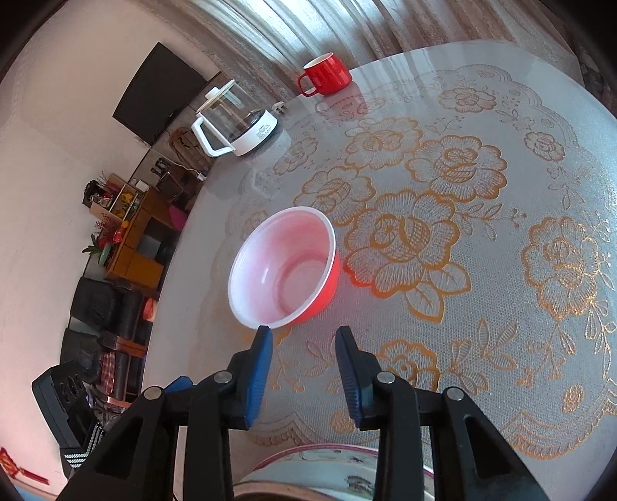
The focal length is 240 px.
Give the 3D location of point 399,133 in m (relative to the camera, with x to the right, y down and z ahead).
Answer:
(0.126, -0.177, 0.253)

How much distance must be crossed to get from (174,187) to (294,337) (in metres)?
2.554

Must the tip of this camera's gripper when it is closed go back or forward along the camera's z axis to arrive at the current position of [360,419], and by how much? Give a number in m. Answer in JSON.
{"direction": "back", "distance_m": 0.065}

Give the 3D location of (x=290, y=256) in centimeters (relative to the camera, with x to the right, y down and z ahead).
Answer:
(-1.3, -1.4, 25.2)

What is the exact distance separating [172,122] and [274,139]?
1925 millimetres

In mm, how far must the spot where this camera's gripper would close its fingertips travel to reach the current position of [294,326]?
95

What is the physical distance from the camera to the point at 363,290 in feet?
0.647

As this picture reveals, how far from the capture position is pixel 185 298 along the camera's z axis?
373 millimetres

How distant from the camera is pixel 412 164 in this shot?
0.730ft

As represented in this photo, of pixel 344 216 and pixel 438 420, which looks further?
pixel 344 216

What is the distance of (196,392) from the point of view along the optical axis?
0.221 feet

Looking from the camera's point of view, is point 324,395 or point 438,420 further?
point 324,395

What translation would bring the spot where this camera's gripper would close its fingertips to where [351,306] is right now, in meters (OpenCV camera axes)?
(0.041, -0.005, 0.068)

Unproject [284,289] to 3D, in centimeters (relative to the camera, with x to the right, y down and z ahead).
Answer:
(-2.0, 2.1, 25.0)

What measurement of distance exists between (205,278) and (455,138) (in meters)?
0.404

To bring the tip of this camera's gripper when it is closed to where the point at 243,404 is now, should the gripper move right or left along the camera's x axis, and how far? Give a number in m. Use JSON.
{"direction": "left", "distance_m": 0.021}

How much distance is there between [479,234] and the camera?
0.154 metres

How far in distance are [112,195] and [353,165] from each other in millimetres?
3253

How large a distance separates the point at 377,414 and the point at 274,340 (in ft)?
0.568

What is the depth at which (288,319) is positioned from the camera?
6.52 inches

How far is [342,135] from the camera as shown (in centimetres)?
32.0

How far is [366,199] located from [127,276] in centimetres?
262.7

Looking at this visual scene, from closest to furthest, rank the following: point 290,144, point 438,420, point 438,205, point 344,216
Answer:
point 438,420 < point 438,205 < point 344,216 < point 290,144

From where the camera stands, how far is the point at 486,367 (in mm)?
114

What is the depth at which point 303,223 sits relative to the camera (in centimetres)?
21.1

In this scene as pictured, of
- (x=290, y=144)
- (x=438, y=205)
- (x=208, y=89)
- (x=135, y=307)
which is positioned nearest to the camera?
(x=438, y=205)

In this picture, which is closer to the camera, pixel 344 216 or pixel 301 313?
pixel 301 313
